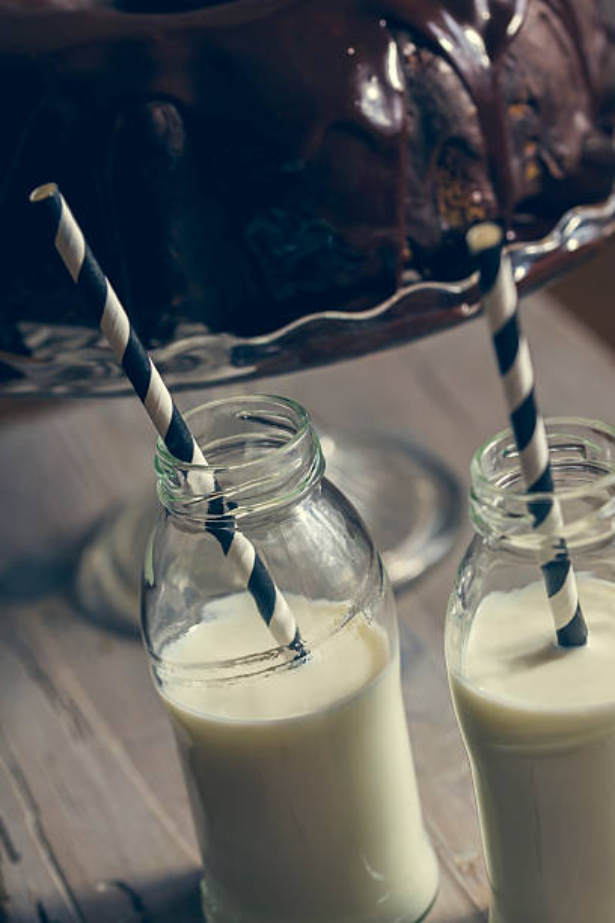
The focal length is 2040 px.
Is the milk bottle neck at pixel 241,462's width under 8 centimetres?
Yes.
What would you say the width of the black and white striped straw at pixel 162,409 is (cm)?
0.6 centimetres.
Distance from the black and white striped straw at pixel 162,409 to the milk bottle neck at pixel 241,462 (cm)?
4.5 centimetres.
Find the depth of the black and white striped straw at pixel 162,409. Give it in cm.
48.7 centimetres.
